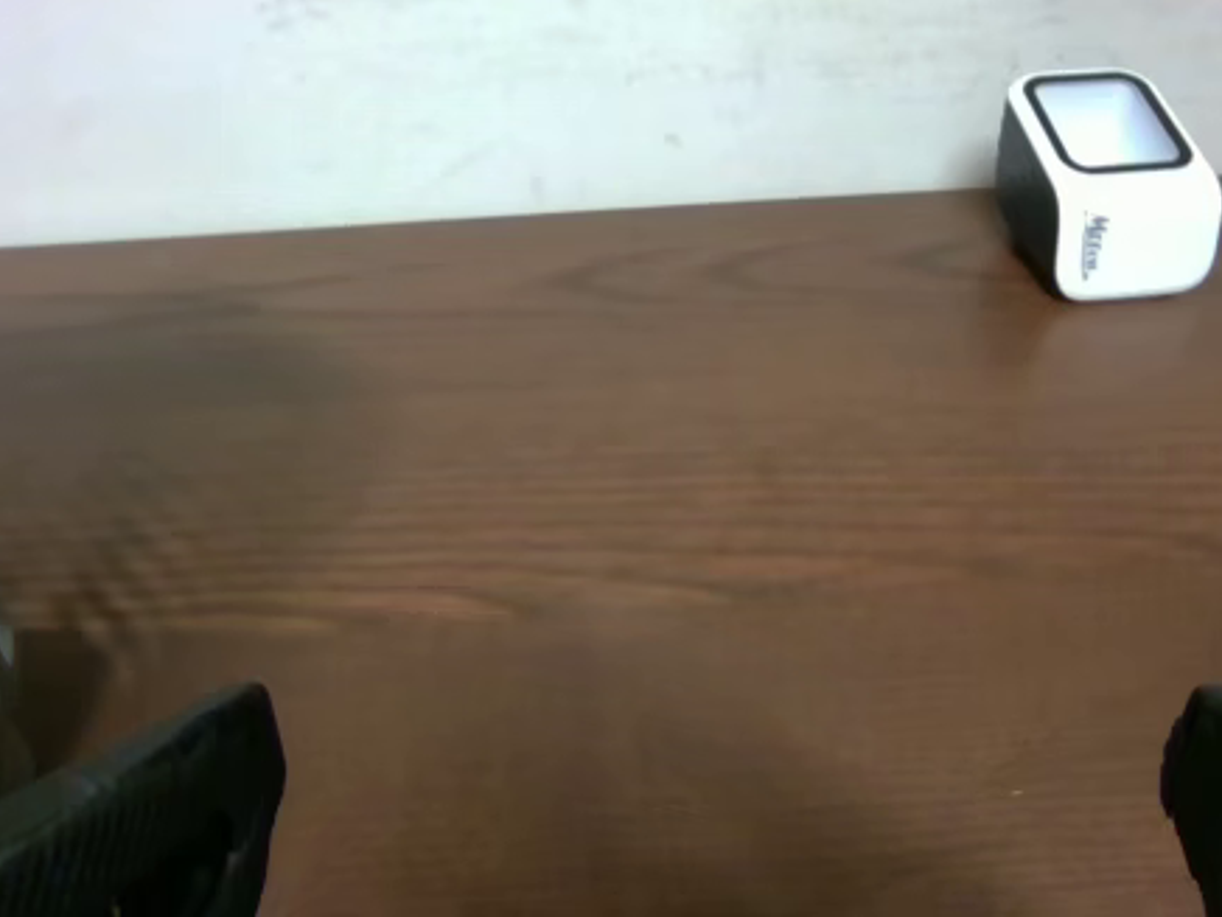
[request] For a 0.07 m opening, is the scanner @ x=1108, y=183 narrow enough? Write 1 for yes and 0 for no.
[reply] 0
